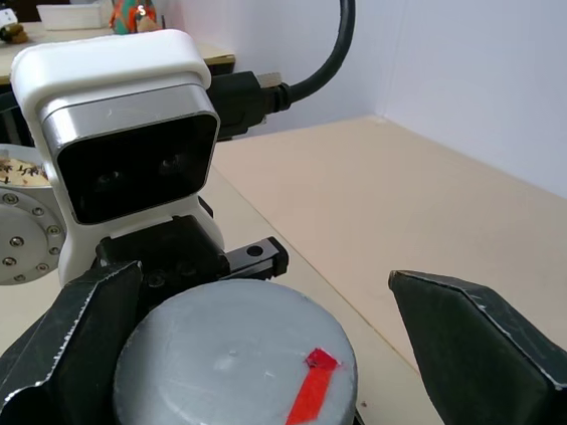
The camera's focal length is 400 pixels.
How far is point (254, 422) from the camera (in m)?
0.069
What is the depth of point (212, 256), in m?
0.125
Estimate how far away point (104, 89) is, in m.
0.091
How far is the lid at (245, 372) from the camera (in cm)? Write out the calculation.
Physical size ≈ 4.5 cm
Edges: (125, 347), (355, 396)
Size in pixels = √((355 - 125)² + (396 - 347)²) = 235 px
Distance from the camera = focal length × physical size / size in pixels = 400 × 4.5 / 235 = 7.7 cm
